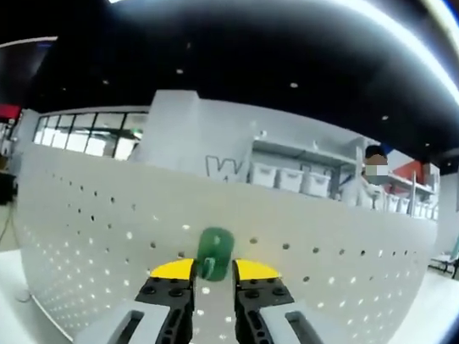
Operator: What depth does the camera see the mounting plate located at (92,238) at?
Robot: 5.9 inches.
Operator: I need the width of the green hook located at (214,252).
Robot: 1.0 inches.
